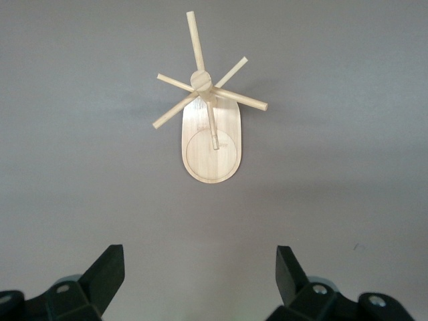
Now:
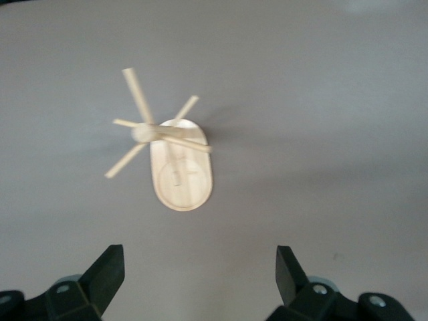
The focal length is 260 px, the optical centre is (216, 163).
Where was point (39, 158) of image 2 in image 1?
[68, 113]
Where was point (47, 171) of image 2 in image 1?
[75, 127]
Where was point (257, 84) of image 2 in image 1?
[300, 60]
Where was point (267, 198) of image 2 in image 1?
[295, 180]
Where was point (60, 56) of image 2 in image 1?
[100, 9]
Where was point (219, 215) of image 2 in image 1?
[244, 192]
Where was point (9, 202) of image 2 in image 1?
[33, 154]
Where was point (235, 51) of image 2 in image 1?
[282, 23]
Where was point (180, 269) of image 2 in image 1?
[197, 242]
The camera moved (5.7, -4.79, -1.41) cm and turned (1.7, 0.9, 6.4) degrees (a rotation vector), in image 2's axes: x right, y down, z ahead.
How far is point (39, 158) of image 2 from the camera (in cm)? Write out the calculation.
Same point in image 1: (68, 113)
Lens distortion: small
Without the rotation = (68, 113) rotated by (-1.7, -0.9, -6.4) degrees = (59, 138)
Disparity in x = 59 - 39 = 20 px
Pixels from centre = 59 - 216 = -157 px
Depth = (focal length * move right - pixels from centre * move ahead) / disparity = (260 * 5.7 - (-157) * (-1.41)) / 20 = (1482 - 221.37) / 20 = 1260.63 / 20 = 63.0 cm
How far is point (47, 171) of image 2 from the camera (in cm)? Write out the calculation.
Same point in image 1: (75, 127)
Lens distortion: small
Without the rotation = (75, 127) rotated by (-1.7, -0.9, -6.4) degrees = (67, 151)
Disparity in x = 67 - 47 = 20 px
Pixels from centre = 67 - 216 = -149 px
Depth = (focal length * move right - pixels from centre * move ahead) / disparity = (260 * 5.7 - (-149) * (-1.41)) / 20 = (1482 - 210.09) / 20 = 1271.91 / 20 = 63.6 cm
